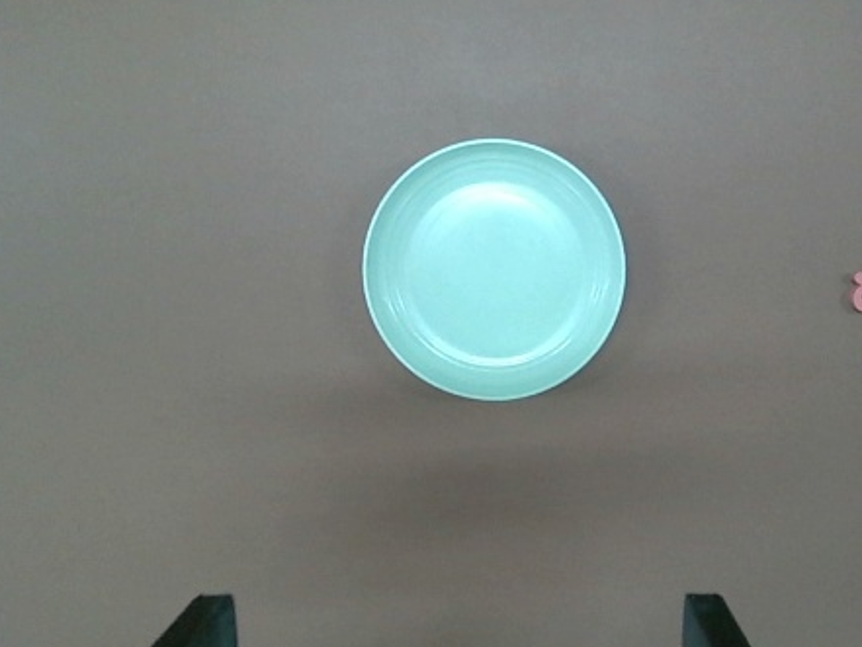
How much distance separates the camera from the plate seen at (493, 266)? 59 centimetres
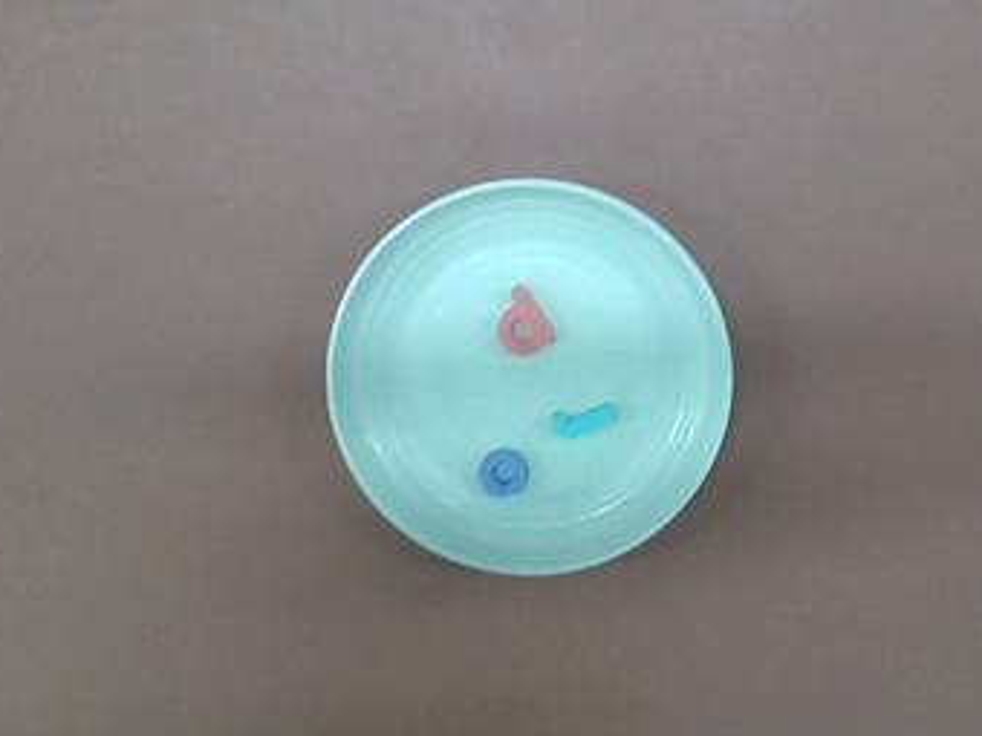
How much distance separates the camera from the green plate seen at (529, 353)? 56 centimetres
